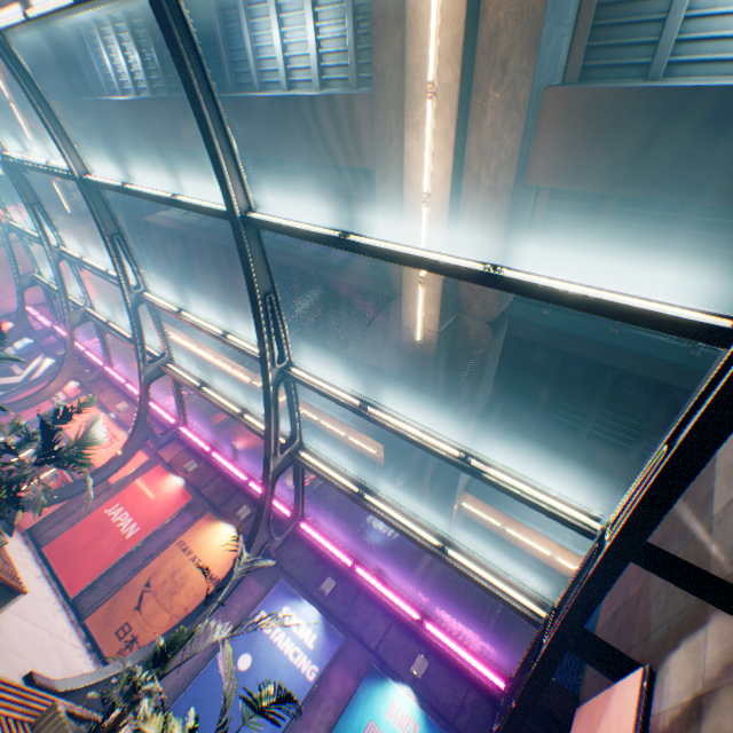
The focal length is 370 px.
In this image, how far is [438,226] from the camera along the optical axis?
1053cm

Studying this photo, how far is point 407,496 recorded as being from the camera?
2003cm

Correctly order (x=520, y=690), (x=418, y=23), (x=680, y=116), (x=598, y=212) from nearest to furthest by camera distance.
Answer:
(x=520, y=690), (x=680, y=116), (x=418, y=23), (x=598, y=212)

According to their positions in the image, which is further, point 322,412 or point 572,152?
point 322,412

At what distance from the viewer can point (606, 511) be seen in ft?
46.1

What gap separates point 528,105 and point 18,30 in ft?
104

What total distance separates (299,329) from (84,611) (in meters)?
15.0

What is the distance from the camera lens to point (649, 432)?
1278cm

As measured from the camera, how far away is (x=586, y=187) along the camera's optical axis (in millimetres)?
9117

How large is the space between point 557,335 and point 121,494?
17.9 m

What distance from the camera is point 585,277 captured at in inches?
455

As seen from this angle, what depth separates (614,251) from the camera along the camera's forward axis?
1099cm

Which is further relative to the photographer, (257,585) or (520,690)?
(257,585)

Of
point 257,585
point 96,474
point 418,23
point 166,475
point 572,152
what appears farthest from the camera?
point 166,475

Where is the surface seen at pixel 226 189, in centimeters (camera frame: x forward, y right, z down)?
(629, -241, -304)

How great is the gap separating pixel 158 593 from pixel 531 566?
169 ft

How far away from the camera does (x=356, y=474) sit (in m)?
38.8

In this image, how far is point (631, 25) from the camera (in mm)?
8359

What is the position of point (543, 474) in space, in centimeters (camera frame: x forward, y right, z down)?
(1505, 727, 445)

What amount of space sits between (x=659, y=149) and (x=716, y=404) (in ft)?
24.5

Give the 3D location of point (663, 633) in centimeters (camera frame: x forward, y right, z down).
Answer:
(637, 517, 465)

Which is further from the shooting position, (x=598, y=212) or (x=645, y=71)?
(x=598, y=212)

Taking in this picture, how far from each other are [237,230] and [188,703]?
1158cm
